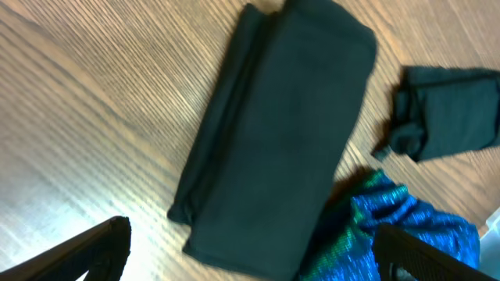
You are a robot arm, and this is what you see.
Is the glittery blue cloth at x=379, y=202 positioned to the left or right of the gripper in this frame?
Right

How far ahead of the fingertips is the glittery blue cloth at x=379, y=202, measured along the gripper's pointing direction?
0.123 metres

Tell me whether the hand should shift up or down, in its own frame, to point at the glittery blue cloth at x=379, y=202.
Down

